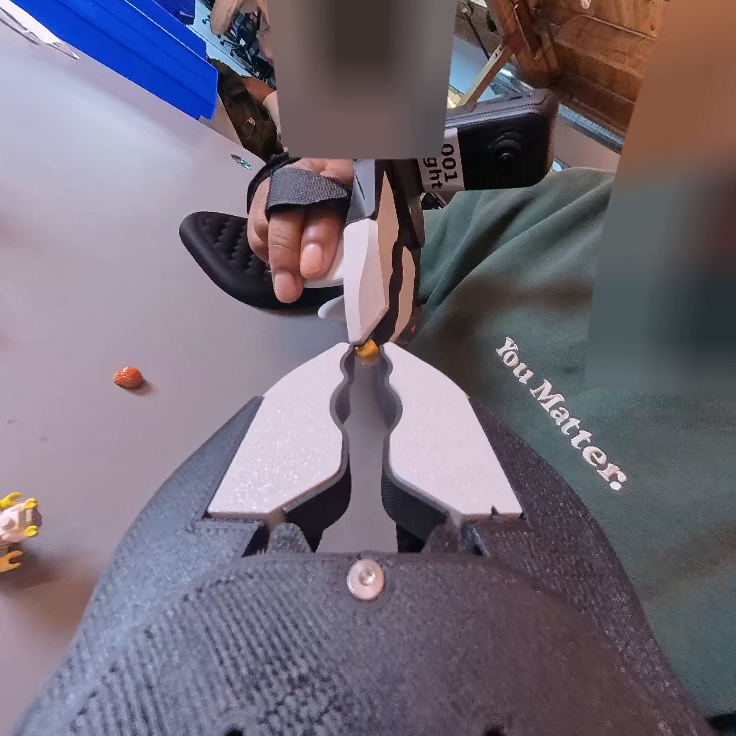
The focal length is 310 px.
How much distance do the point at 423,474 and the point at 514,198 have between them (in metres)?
0.33

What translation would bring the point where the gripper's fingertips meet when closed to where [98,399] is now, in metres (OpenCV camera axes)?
(-0.143, 0.026, 0.020)

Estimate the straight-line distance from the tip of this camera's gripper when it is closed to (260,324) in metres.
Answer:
0.17

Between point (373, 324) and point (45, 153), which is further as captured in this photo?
point (45, 153)

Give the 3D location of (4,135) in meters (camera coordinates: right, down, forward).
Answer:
(-0.280, -0.178, 0.237)

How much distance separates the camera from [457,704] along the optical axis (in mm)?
38

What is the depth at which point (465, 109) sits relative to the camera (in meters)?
0.18

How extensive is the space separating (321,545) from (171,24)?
2.995ft

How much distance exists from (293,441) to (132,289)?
21.9 centimetres

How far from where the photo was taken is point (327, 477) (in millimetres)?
71

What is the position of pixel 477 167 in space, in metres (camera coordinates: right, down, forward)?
(0.068, -0.125, 0.192)

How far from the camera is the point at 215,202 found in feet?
1.22

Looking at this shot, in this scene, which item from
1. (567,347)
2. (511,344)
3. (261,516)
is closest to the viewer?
(261,516)

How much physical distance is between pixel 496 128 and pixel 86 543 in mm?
281

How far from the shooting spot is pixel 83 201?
245mm

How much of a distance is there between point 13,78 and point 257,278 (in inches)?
11.41

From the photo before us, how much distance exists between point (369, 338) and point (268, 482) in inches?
3.69

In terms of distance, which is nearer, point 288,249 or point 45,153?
point 288,249

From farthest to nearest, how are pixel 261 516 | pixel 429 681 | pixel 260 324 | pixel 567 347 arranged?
pixel 260 324
pixel 567 347
pixel 261 516
pixel 429 681

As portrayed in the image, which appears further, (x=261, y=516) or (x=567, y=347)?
(x=567, y=347)

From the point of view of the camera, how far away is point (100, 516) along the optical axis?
136 mm

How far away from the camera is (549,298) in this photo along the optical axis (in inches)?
10.04

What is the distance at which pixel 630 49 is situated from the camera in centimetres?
367.5

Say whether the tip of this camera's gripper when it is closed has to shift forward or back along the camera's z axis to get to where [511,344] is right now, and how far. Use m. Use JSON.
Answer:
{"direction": "forward", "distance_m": 0.114}

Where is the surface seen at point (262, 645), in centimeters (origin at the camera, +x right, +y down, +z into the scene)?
(-1.5, 3.8, 4.3)

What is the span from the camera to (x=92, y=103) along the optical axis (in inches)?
13.48

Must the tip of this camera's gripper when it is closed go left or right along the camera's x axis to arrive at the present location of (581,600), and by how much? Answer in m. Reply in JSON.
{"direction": "right", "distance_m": 0.036}
